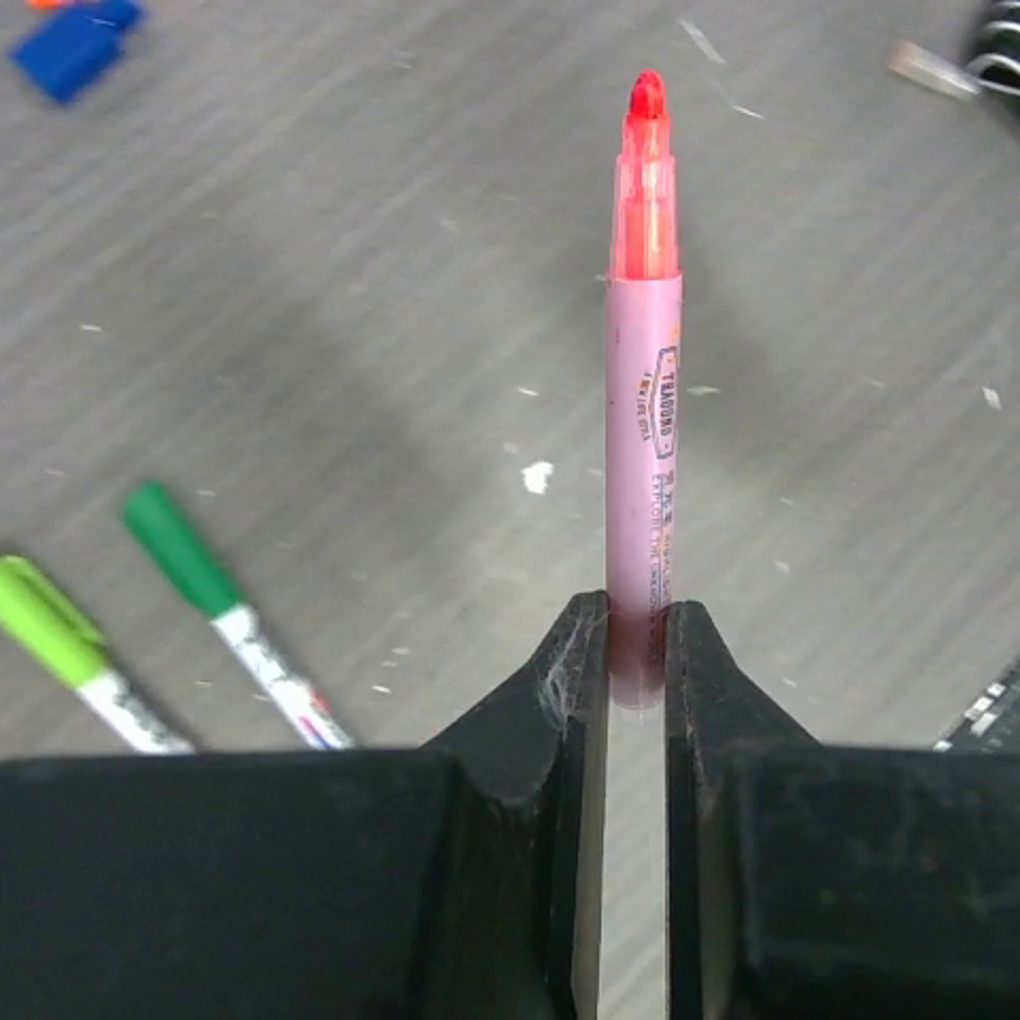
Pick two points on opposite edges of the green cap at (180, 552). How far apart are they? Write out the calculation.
Physical size: about 4.0 cm
Opposite edges: (135, 492), (224, 611)
Size in the image = sqrt((224 - 135)^2 + (611 - 492)^2) = 149 px
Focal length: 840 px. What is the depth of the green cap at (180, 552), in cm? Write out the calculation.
Distance = focal length * physical size / size in the image = 840 * 4.0 / 149 = 22.6 cm
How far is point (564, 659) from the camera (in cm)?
11.0
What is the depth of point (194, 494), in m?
0.237
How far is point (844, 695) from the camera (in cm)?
32.0
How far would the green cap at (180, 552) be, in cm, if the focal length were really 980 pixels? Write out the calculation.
Distance = focal length * physical size / size in the image = 980 * 4.0 / 149 = 26.3 cm
